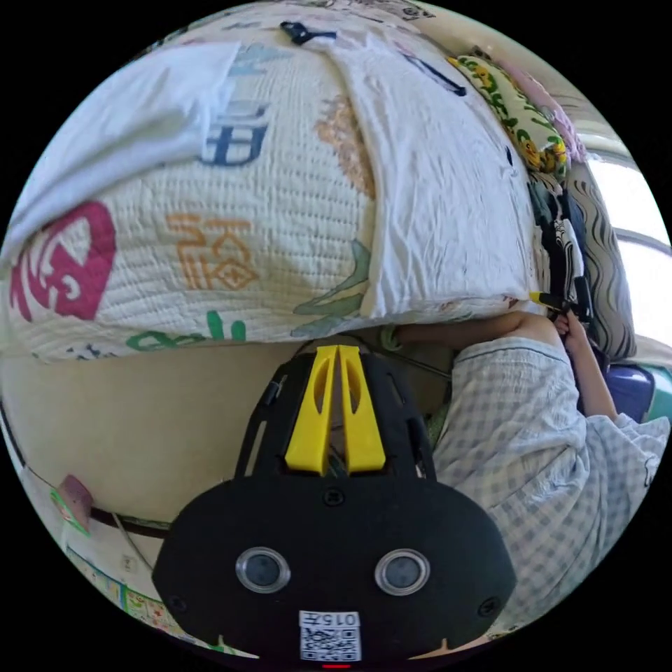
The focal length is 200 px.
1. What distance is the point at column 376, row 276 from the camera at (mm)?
about 166 mm
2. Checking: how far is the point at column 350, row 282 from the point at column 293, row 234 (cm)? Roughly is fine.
about 7 cm
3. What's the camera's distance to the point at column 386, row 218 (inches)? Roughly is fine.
about 6 in
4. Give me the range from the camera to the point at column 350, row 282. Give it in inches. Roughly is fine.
about 7 in
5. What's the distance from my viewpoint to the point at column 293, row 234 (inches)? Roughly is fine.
about 5 in
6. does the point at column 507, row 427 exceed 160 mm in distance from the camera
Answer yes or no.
yes
